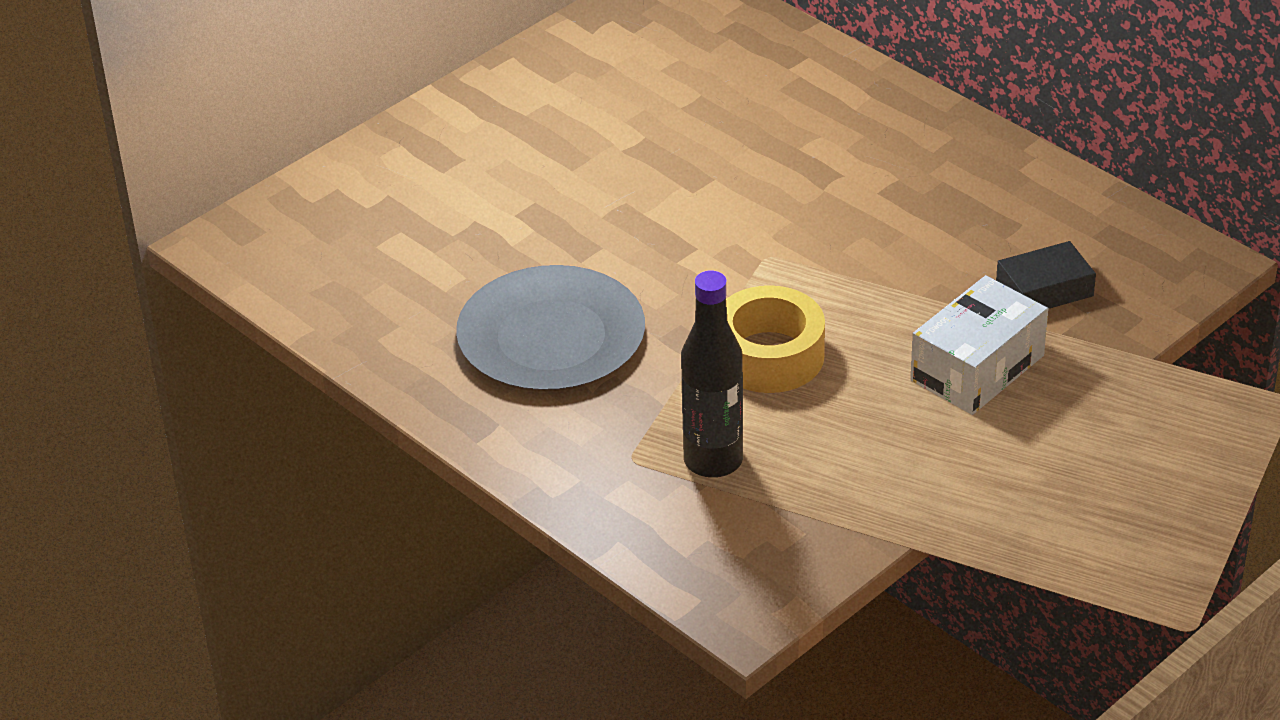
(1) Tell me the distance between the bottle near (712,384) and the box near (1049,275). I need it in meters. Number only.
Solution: 0.46
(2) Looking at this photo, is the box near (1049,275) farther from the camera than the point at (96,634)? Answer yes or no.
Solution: no
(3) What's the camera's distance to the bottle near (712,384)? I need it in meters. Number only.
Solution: 2.65
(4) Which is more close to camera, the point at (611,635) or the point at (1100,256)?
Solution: point at (1100,256)
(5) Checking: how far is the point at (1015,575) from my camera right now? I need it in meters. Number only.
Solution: 2.62
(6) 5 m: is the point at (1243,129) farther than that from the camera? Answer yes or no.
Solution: no
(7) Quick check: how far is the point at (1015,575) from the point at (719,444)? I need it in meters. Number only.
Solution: 0.32
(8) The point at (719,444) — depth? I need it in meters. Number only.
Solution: 2.71
